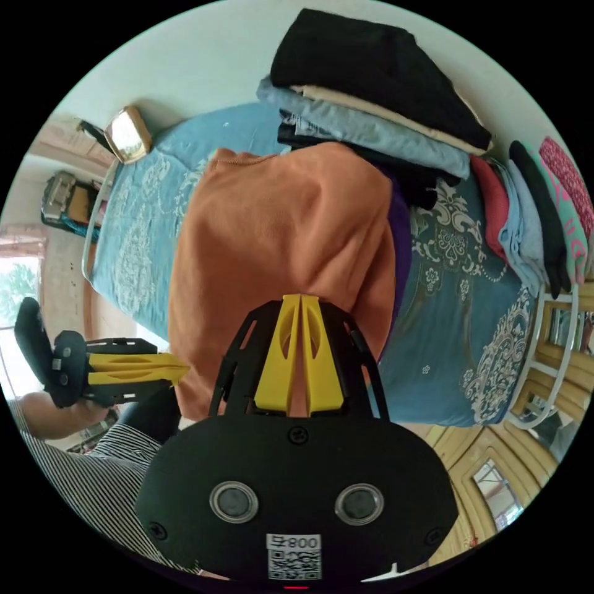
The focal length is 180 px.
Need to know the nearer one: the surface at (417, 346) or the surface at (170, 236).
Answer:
The surface at (417, 346) is closest.
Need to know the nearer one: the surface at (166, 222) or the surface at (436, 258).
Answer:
The surface at (436, 258) is closest.
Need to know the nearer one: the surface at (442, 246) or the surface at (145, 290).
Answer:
The surface at (442, 246) is closest.
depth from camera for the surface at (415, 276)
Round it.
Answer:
Estimated at 49 cm.
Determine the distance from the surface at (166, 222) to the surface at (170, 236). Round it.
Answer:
It comes to 11 cm.
